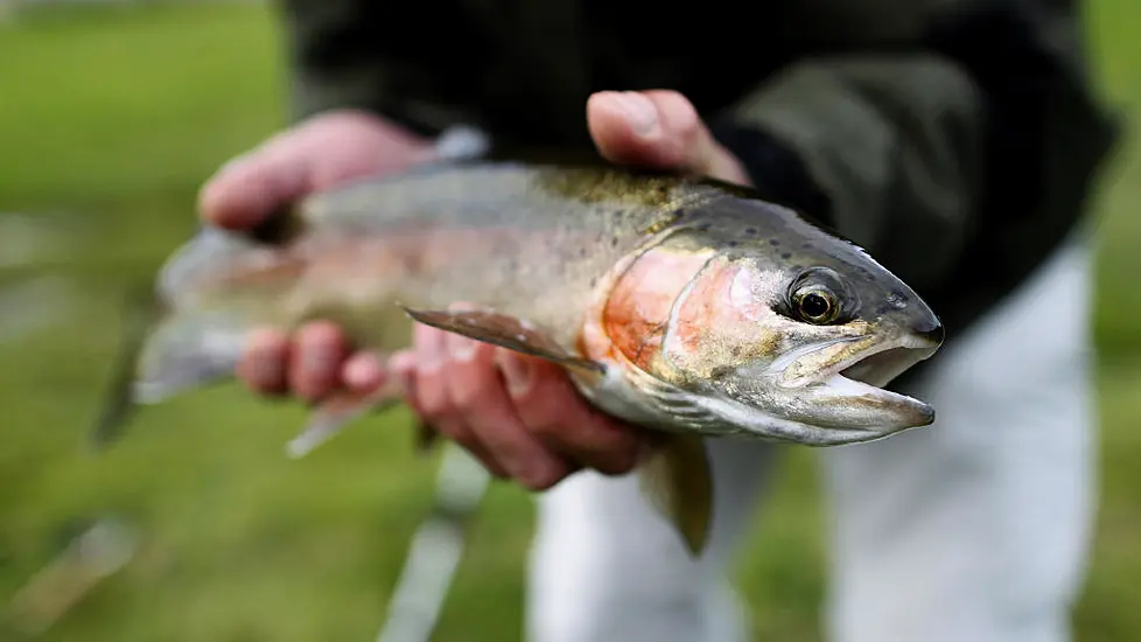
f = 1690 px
[request] Find the depth of the fish at x=568, y=300.
[reply] roughly 82.5 cm
